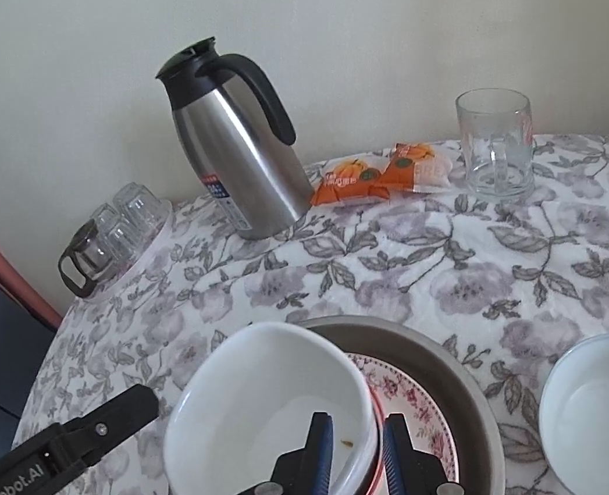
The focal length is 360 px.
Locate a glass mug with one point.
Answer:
(497, 153)

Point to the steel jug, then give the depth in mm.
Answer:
(241, 164), 430 mm

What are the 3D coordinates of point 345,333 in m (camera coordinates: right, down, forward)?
(0.029, 0.062, 0.252)

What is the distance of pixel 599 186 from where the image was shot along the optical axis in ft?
1.033

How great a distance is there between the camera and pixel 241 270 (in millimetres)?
455

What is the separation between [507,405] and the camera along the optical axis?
209mm

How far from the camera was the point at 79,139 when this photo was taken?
0.688 m

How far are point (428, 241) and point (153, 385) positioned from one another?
35.8 centimetres

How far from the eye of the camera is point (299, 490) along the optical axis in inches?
2.80

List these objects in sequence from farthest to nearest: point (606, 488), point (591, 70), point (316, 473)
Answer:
point (591, 70) > point (606, 488) > point (316, 473)

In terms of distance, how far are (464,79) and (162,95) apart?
505 mm

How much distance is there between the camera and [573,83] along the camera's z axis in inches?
15.04

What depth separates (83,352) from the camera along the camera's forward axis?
0.525m

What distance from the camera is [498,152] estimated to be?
30.9 cm

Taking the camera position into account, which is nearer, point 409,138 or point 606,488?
point 606,488

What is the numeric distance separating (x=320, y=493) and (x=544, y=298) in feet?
0.901

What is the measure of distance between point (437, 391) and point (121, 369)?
1.401ft

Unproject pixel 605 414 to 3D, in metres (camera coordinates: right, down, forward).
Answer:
(0.201, 0.100, 0.156)

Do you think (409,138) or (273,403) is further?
(409,138)
